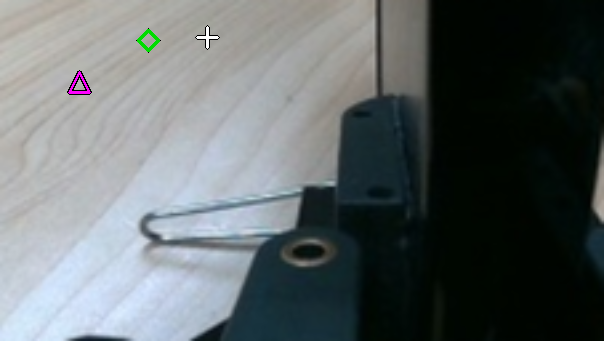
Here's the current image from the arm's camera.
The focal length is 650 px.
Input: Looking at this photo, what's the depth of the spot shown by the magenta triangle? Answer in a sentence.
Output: The camera is separated from the spot shown by the magenta triangle by 250 millimetres.
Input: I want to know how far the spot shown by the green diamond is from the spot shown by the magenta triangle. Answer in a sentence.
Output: In the real scene, the spot shown by the green diamond and the spot shown by the magenta triangle are separated by 34 millimetres, point to point.
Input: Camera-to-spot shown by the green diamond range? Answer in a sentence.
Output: The distance between the lens and the spot shown by the green diamond is 269 millimetres.
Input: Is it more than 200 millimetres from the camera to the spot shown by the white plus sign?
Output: yes
